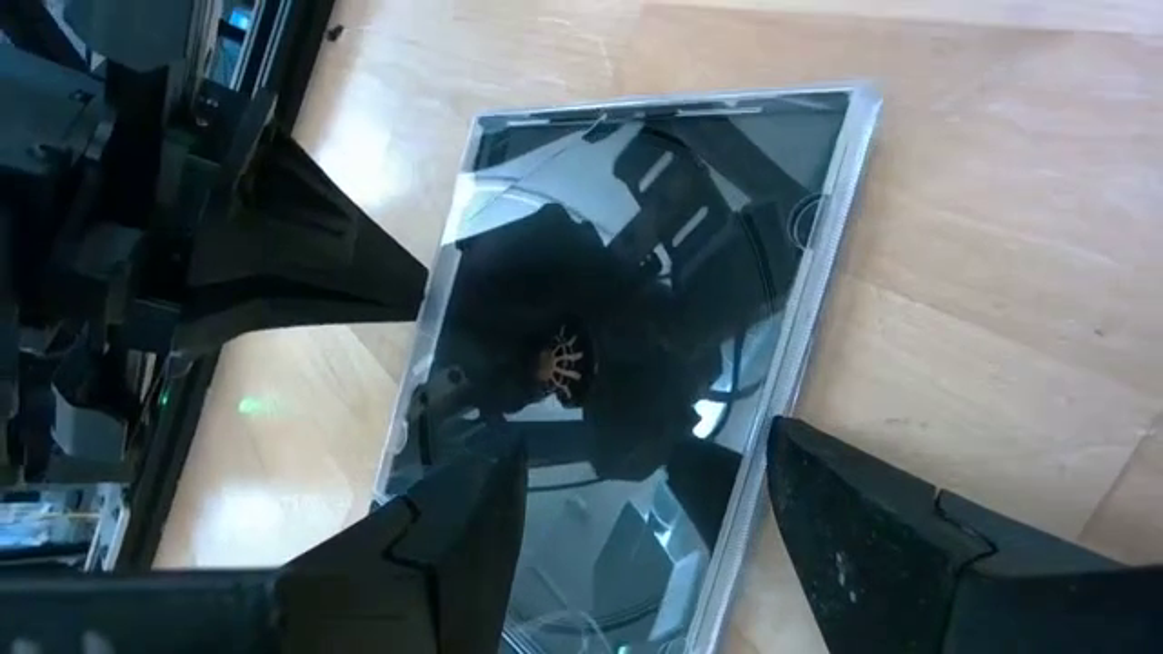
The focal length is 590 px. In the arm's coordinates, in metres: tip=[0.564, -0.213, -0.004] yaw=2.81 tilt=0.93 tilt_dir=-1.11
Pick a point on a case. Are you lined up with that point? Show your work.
Case: pixel (640, 244)
Going straight down, the gripper lands at: (695, 440)
Error right in the image: about -0.012 m
Error up in the image: about 0.047 m
Image right, in the arm's axes = (cos(yaw), sin(yaw)) = (cos(2.81), sin(2.81)) = (-0.946, 0.326)
Image up, in the arm's axes = (-sin(yaw), cos(yaw)) = (-0.326, -0.946)
Move = error right * image right + error up * image up = -0.012 * (-0.946, 0.326) + 0.047 * (-0.326, -0.946) = (-0.004, -0.048) m
New position = tip + move = (0.564, -0.213) + (-0.004, -0.048) = (0.560, -0.261) m
Length of the move = sqrt((-0.004)^2 + (-0.048)^2) = 0.048 m
Lined up (within 0.02 m)? 0.048 >= 0.02, so no
